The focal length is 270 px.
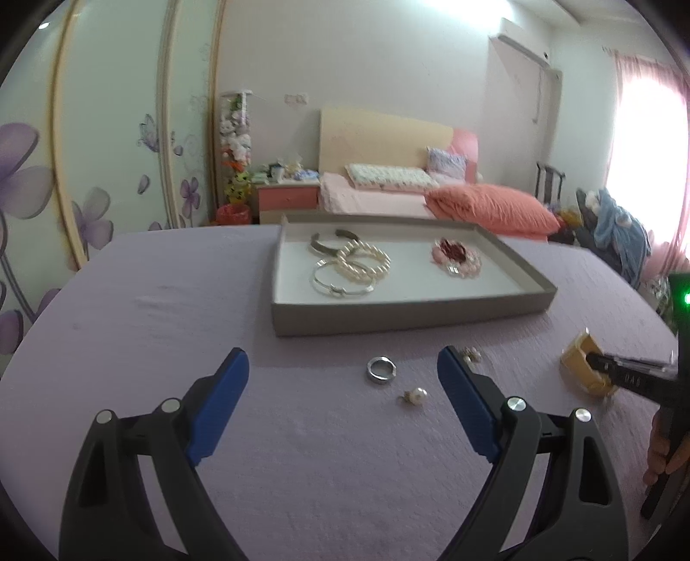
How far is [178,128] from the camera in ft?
3.72

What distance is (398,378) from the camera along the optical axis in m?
0.19

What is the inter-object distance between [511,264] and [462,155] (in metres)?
2.29

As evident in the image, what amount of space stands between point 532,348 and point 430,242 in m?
0.23

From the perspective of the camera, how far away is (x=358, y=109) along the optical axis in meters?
1.83

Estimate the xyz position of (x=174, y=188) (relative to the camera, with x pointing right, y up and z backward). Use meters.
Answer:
(-0.945, 0.515, -1.186)

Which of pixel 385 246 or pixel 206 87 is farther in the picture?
pixel 206 87

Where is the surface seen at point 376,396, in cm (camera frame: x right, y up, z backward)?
(2.3, -8.2, -17.5)

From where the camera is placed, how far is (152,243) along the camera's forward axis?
0.35 m

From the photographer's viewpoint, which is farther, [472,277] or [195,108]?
[195,108]

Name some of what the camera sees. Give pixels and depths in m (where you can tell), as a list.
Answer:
- grey tray (410, 313): 0.220 m
- silver bangle (341, 285)
- silver ring (381, 369)
- pearl earring (416, 395): 0.168 m

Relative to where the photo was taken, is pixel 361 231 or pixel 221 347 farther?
pixel 361 231

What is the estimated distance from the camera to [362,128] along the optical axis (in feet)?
6.26

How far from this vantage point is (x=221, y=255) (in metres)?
0.33

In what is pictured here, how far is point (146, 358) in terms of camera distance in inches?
6.81

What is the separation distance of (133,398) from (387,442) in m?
0.19

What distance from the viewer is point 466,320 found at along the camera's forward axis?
240mm

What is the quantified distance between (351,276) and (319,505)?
23.4 centimetres
